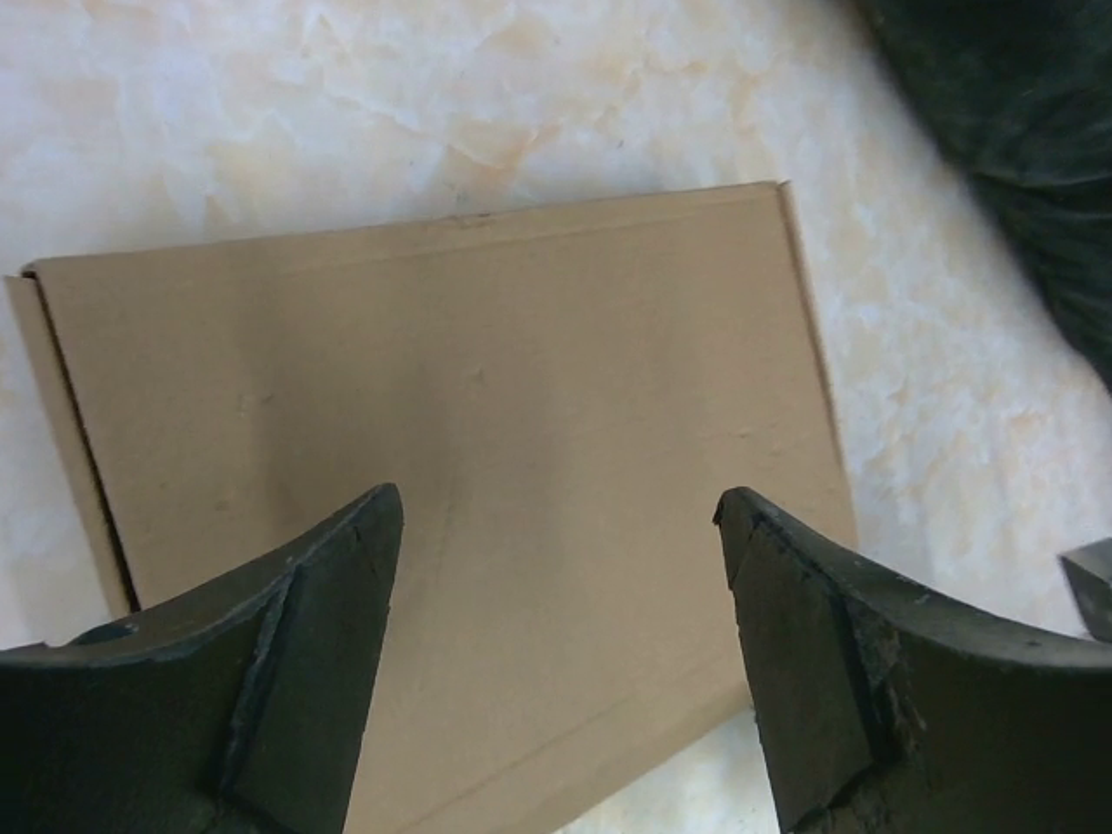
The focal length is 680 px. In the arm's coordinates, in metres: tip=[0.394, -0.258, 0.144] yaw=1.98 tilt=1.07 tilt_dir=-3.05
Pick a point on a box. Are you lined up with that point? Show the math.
Box: pixel (562, 374)
Where the gripper would land if lowered straight down: (470, 503)
Error right in the image ≈ 0.030 m
Error up in the image ≈ 0.041 m
Image right, in the arm's axes = (cos(yaw), sin(yaw)) = (cos(1.98), sin(1.98)) = (-0.398, 0.917)
Image up, in the arm's axes = (-sin(yaw), cos(yaw)) = (-0.917, -0.398)
Move = error right × image right + error up × image up = 0.030 × (-0.398, 0.917) + 0.041 × (-0.917, -0.398) = (-0.050, 0.011) m
New position = tip + move = (0.394, -0.258) + (-0.050, 0.011) = (0.344, -0.247) m
Length of the move = √((-0.050)² + 0.011²) = 0.051 m
Lined up (within 0.02 m)? 0.051 ≥ 0.02, so no
